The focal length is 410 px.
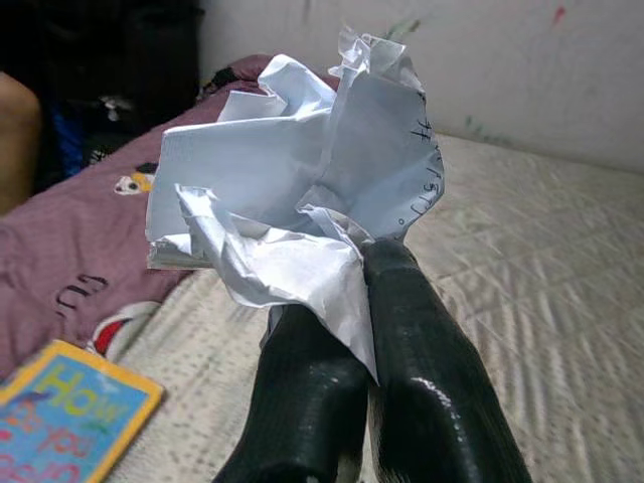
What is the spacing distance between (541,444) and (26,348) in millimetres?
643

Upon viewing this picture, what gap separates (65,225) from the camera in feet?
2.384

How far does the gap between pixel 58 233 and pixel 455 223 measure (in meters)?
0.768

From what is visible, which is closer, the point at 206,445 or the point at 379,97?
the point at 379,97

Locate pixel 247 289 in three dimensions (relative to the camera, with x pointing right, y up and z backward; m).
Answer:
(-0.012, -0.008, -0.065)

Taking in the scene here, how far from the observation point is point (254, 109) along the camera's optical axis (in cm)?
10.7

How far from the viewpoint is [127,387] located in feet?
1.630

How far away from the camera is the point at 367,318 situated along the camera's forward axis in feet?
0.220

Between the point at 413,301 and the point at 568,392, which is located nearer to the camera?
the point at 413,301

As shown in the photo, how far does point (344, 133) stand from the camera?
0.333 ft

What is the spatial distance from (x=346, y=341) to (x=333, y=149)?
0.185 ft

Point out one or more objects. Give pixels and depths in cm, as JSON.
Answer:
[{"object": "crumpled paper", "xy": [303, 192], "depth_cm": 10.4}]

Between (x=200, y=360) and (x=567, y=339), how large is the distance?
558 millimetres

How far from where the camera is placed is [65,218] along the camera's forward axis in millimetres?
743

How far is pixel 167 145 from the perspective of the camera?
9.0 cm

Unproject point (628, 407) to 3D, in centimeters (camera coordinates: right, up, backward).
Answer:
(41.6, -22.8, -55.7)

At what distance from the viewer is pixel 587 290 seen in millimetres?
756

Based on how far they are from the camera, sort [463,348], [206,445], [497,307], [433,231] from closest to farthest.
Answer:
1. [463,348]
2. [206,445]
3. [497,307]
4. [433,231]
